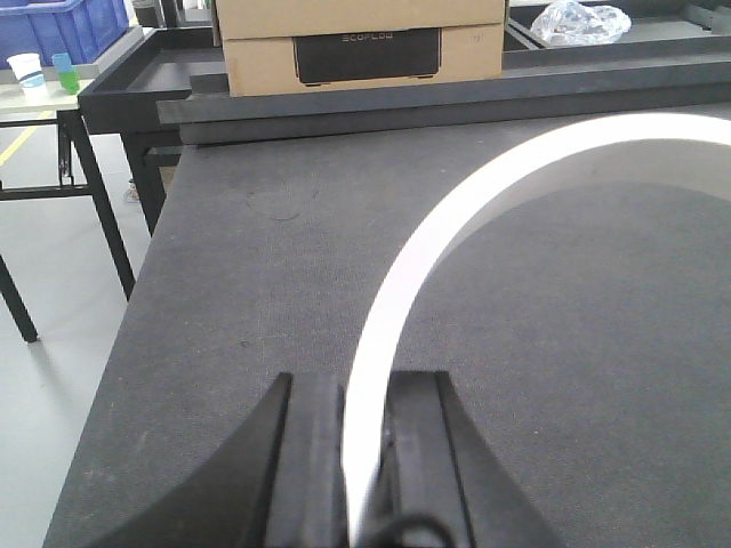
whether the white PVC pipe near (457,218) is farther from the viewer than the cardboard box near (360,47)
no

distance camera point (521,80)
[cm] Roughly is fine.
about 92 cm

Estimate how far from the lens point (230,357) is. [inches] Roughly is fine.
about 20 in

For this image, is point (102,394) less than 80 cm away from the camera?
yes

